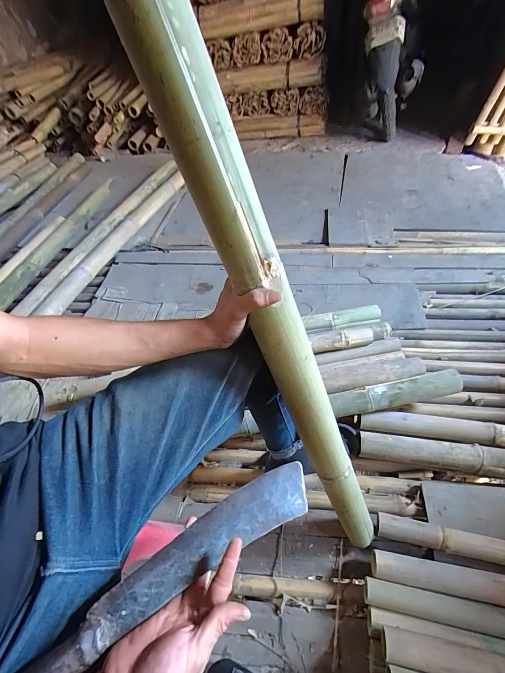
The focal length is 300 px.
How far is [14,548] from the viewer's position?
0.30 metres

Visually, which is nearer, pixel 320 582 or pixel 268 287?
pixel 268 287

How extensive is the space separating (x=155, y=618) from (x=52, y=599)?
0.375 feet

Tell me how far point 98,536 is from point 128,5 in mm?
550

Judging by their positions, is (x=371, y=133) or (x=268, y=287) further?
(x=371, y=133)

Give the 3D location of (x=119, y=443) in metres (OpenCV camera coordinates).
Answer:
(-0.184, 0.152, 0.413)

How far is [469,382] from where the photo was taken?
0.99 metres

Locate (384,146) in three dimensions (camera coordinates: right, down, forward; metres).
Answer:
(0.958, -1.347, 2.334)

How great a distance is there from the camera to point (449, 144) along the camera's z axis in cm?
214.5

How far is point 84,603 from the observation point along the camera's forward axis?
32.1 centimetres

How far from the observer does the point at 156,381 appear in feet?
1.49

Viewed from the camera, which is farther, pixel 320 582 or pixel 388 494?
pixel 388 494

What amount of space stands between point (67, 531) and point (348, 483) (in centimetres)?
48.9

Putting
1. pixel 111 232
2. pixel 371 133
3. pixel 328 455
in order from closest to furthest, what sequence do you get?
1. pixel 328 455
2. pixel 111 232
3. pixel 371 133

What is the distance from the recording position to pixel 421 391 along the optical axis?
846 mm

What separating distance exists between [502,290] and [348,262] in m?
0.62

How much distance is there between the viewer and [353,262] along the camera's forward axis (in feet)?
4.62

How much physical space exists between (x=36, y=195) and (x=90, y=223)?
0.58 metres

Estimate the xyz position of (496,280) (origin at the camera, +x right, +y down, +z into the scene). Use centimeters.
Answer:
(101.6, -22.0, 127.1)

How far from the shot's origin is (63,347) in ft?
1.30

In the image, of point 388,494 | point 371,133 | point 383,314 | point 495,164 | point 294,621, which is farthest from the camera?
point 371,133

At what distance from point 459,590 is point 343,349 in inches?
26.80

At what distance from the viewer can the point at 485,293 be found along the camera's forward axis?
123.7cm
